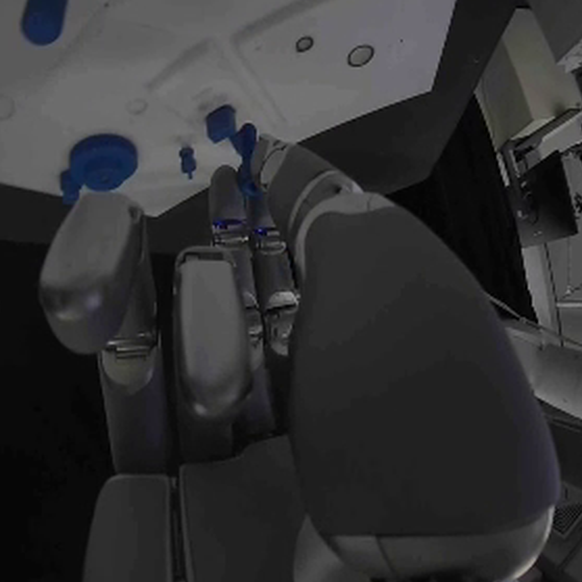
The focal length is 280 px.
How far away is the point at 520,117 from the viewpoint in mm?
975

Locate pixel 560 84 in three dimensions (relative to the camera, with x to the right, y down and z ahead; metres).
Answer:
(1.339, -0.823, 0.835)

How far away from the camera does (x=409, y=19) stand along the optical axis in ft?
0.509

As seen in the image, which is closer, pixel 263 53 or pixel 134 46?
pixel 134 46

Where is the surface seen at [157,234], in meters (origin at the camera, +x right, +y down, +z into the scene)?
(-0.212, -0.068, 0.417)

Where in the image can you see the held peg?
[247,142]

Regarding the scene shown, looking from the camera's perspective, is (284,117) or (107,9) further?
(284,117)

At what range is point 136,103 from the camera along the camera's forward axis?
0.164 meters

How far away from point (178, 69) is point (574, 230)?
1.594 m

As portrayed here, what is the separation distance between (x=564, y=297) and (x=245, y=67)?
447.8cm

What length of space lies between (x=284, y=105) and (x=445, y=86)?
192mm

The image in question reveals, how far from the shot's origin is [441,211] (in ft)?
4.023

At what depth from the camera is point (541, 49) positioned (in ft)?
2.714

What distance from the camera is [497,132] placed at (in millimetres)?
1160

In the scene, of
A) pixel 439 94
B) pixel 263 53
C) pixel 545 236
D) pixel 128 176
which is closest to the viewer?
pixel 263 53

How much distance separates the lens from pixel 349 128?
0.987 ft

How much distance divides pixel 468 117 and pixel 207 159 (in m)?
1.377

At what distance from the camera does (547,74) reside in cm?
84.3
